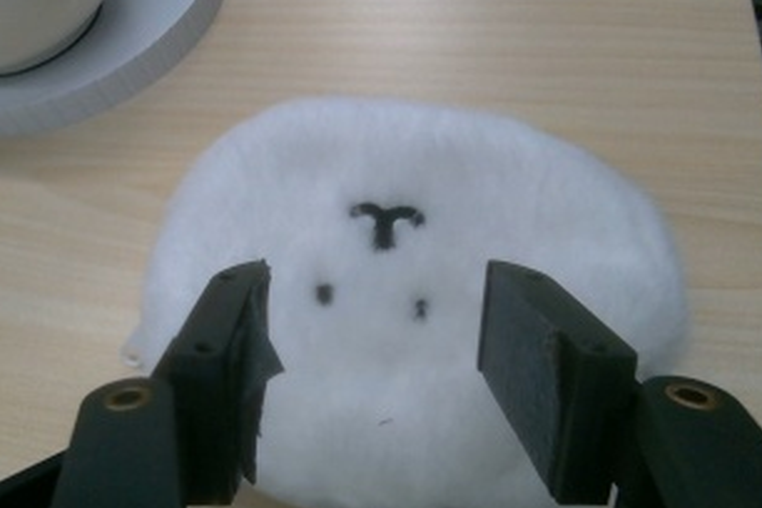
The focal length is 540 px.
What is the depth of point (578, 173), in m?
0.16
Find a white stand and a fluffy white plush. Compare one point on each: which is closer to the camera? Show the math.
White stand: pixel (163, 1), depth ~ 24.5 cm
Fluffy white plush: pixel (389, 449), depth ~ 13.4 cm
Depths: 13.4 < 24.5
Closer to the camera: fluffy white plush
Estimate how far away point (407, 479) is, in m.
0.13
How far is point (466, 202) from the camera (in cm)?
16.7
